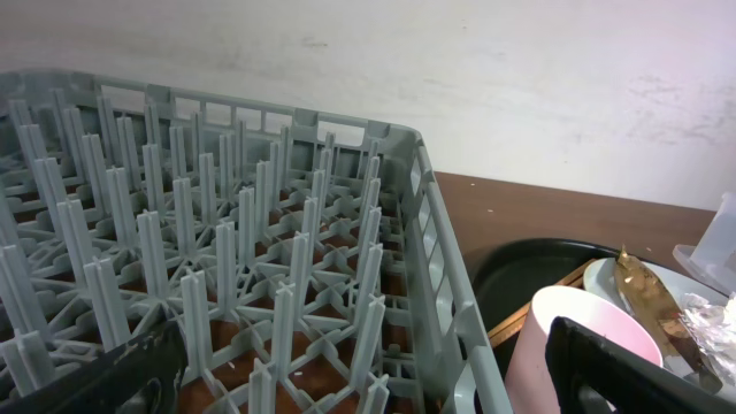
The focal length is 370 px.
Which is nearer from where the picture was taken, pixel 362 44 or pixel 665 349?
pixel 665 349

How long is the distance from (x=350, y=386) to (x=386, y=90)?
436 millimetres

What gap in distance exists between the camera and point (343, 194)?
487mm

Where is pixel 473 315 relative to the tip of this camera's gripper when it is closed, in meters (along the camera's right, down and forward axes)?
(0.061, 0.028, 0.120)

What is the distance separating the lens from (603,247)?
1.505 feet

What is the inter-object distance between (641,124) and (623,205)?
143 mm

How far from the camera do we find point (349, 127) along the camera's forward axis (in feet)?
1.619

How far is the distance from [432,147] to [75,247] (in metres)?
0.491

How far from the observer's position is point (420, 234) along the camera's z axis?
34.8 centimetres

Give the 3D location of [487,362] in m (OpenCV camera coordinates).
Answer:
(0.058, 0.077, 0.185)

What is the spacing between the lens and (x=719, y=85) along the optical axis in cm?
57.9

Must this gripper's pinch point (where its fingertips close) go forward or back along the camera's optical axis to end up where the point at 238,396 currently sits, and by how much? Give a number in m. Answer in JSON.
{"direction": "forward", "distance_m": 0.133}

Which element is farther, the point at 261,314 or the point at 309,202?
the point at 309,202

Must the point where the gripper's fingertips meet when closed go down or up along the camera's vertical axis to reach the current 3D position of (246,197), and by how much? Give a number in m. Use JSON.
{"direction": "up", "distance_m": 0.043}

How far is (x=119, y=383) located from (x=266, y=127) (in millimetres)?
463

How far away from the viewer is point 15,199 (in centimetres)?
35.5

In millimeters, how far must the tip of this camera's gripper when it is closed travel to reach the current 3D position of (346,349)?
203

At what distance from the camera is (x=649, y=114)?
600 mm

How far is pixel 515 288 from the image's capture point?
39.8cm

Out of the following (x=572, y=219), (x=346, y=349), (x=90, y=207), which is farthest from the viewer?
(x=572, y=219)

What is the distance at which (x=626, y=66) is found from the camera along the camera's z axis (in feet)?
1.833

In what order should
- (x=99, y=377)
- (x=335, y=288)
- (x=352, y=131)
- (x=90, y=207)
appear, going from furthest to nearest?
(x=352, y=131)
(x=90, y=207)
(x=335, y=288)
(x=99, y=377)

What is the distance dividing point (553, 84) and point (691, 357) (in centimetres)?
40.5

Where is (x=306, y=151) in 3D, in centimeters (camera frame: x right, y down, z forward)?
(-8.5, -7.8, 50.3)

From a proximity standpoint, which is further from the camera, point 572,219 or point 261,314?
point 572,219

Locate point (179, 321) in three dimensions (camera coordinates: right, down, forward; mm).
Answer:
(-135, 80, 265)
